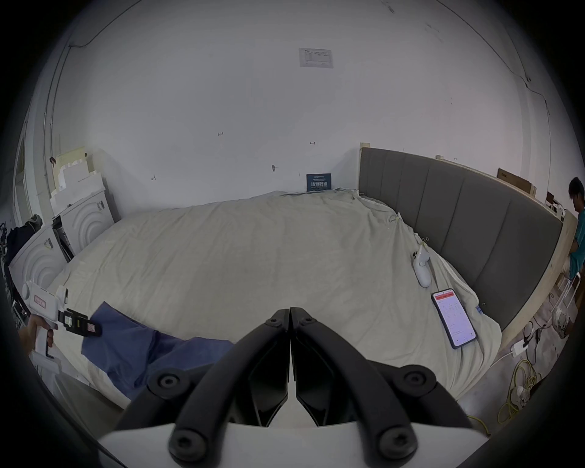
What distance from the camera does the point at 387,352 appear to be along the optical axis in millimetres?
252

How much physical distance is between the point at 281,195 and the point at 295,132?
17.18 inches

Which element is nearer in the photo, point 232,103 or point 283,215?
point 283,215

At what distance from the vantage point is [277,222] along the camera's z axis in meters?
0.722

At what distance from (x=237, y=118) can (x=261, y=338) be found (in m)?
1.224

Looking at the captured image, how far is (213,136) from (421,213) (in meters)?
1.241

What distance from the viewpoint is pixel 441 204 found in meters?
0.407

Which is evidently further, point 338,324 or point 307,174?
point 307,174

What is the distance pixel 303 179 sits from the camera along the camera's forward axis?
46.03 inches

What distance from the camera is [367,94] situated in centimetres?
87.5

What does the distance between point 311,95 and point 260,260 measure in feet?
3.505

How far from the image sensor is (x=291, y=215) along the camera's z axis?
77.5 centimetres

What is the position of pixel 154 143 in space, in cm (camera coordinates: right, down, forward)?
(-104.7, -68.7, 90.6)

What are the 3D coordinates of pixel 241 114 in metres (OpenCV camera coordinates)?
(-0.334, -0.780, 0.916)

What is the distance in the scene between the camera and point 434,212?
1.451ft

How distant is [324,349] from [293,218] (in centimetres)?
70.2

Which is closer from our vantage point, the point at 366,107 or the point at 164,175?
the point at 366,107

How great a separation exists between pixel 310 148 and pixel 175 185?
3.403ft

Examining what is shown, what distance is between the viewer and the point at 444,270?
1.211ft

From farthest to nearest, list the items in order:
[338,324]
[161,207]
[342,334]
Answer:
1. [161,207]
2. [338,324]
3. [342,334]

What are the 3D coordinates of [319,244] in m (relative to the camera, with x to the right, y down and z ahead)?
(0.088, 0.034, 0.565)

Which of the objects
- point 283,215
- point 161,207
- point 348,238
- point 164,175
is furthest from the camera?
point 161,207

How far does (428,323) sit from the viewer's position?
27.5cm
